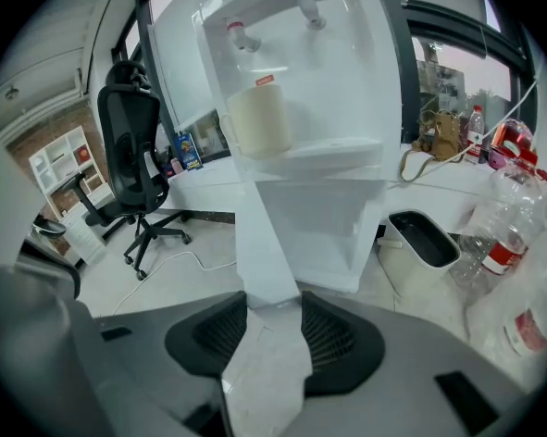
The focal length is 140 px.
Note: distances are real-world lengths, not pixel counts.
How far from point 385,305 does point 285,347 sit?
34.8 centimetres

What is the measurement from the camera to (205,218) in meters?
1.053

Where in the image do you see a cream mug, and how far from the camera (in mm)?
(258, 119), 163 mm

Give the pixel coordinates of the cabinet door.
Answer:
[264,231]

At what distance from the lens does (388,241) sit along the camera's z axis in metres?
0.385

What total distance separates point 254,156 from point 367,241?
12.44 inches

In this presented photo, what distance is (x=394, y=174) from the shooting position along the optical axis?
17.0cm

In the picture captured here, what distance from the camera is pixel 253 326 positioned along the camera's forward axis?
0.392m

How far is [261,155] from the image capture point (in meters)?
0.195

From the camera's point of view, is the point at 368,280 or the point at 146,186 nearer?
the point at 368,280

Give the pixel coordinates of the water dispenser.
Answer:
[345,76]

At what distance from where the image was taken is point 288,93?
0.613 ft

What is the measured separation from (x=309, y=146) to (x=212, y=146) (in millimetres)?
1210

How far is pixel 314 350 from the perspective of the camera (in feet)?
0.264

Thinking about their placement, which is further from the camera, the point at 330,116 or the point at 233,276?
the point at 233,276

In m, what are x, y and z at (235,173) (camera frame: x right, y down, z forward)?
(-0.187, -0.222, 0.661)

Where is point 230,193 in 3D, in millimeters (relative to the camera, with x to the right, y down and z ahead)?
(-236, -142, 753)

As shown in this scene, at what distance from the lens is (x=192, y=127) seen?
39.94 inches

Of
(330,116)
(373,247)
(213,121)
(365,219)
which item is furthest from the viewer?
(213,121)

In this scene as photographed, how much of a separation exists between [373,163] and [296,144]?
0.400 ft
